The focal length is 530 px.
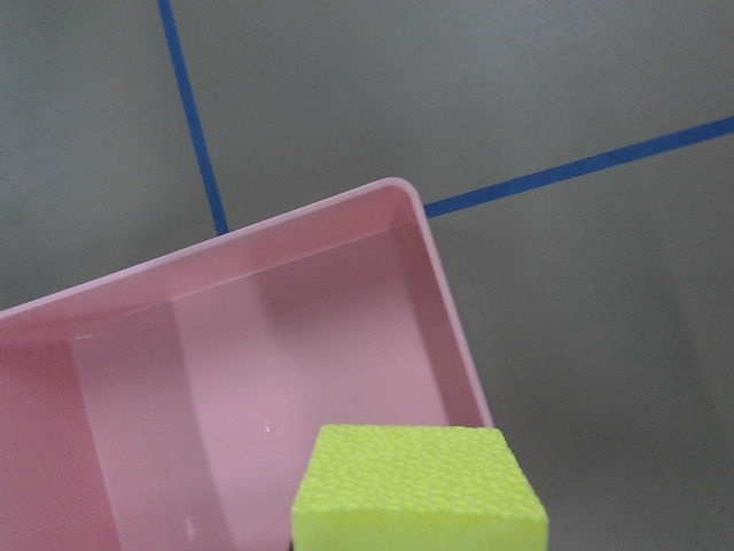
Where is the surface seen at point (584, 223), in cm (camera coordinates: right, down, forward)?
(14.1, -3.3, 34.4)

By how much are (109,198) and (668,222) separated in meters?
0.41

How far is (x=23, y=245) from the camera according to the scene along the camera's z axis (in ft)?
1.47

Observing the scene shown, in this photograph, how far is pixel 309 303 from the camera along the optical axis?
384mm

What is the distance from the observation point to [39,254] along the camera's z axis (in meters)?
0.44

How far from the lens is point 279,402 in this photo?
388 mm

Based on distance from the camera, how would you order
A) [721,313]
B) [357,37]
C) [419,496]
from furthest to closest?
[357,37] > [721,313] > [419,496]

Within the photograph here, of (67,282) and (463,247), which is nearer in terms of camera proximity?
(463,247)

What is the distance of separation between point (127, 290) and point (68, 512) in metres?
0.18

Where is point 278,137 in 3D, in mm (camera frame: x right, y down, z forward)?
(-66, -102, 394)

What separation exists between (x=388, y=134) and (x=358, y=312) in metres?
0.13

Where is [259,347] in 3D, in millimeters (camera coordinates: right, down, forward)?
(-80, 55, 392)

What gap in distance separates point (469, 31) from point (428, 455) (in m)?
0.32

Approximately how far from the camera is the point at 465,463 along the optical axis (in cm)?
11.6

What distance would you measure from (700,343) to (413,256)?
18.8cm

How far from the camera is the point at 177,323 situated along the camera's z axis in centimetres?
40.8

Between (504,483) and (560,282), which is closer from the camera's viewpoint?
(504,483)

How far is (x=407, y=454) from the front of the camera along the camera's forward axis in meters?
0.12

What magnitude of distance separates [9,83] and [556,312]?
0.48m

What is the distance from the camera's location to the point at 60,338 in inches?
16.61

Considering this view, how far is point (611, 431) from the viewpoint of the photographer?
1.117 ft

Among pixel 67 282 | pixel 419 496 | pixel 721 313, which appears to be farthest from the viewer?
pixel 67 282
